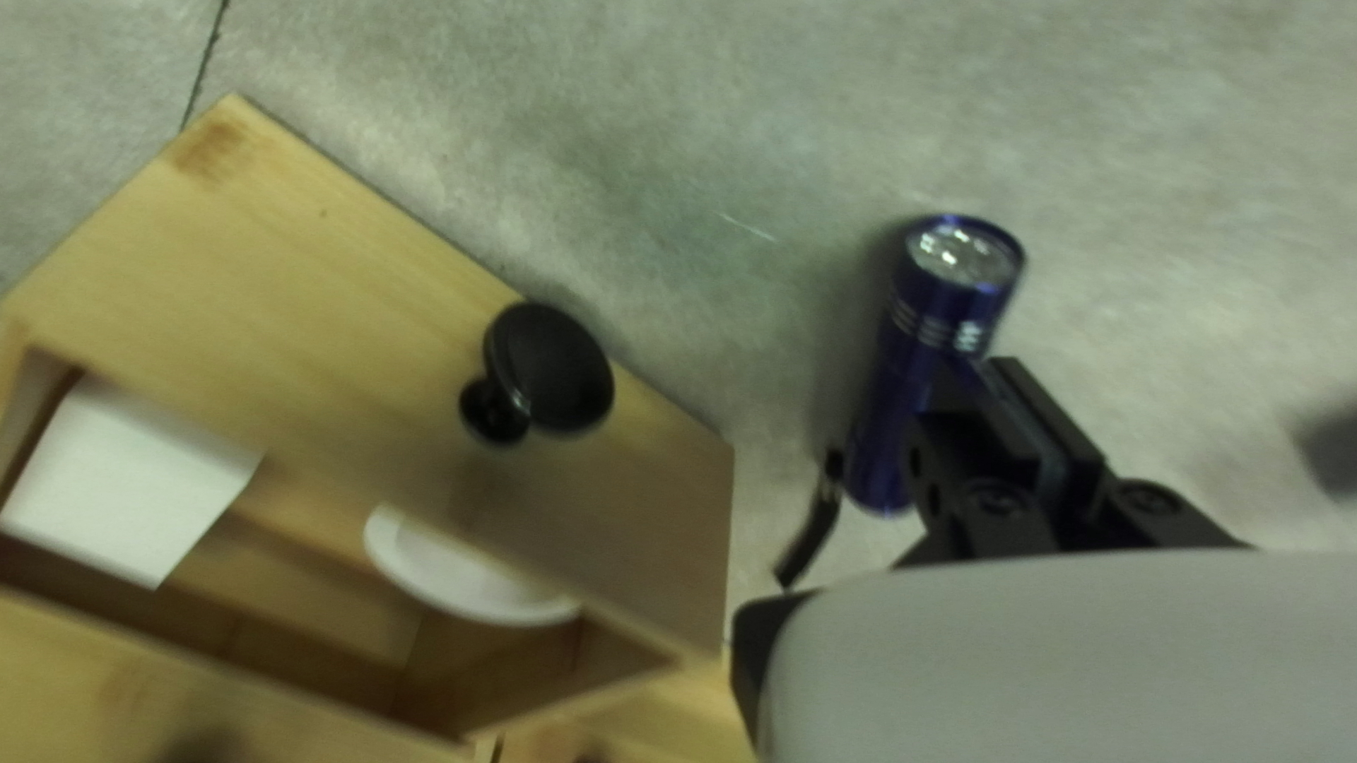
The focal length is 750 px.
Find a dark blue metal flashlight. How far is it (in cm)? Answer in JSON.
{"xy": [958, 268], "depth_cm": 16.1}
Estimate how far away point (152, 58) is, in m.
0.159
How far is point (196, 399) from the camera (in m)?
0.124
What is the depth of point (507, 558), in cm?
15.3
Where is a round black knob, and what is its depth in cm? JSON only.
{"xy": [544, 391], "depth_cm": 14.7}
